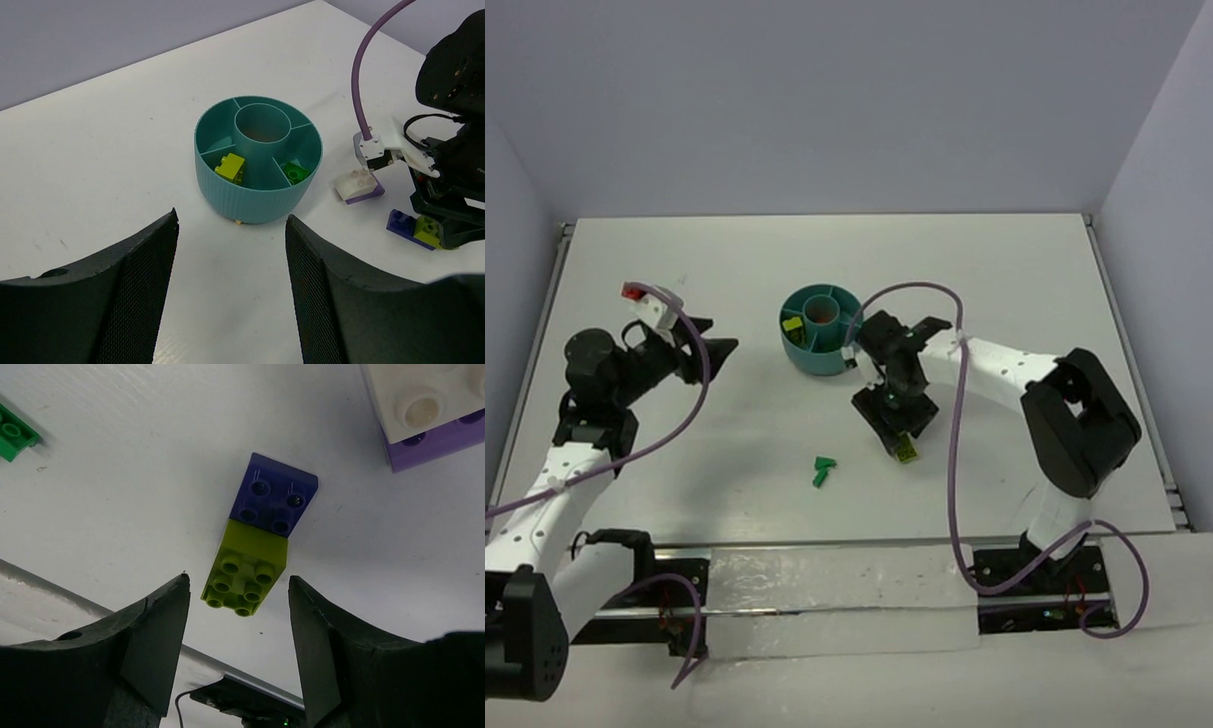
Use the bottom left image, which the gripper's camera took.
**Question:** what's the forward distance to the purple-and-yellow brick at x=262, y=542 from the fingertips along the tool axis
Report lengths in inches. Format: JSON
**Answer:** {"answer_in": 0.4}

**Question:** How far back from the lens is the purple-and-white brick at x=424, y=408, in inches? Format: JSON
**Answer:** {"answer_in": 2.9}

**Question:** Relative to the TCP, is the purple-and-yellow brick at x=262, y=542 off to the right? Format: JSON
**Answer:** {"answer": true}

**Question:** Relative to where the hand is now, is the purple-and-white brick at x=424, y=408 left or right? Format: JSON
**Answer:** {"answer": "right"}

